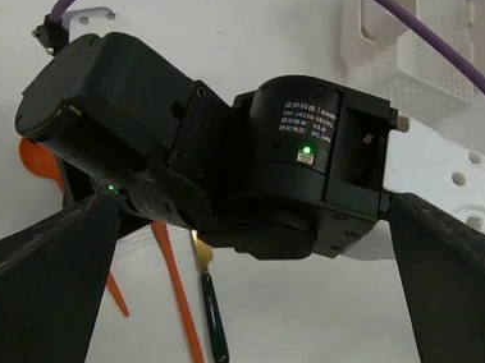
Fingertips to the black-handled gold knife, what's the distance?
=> approximately 33.1cm
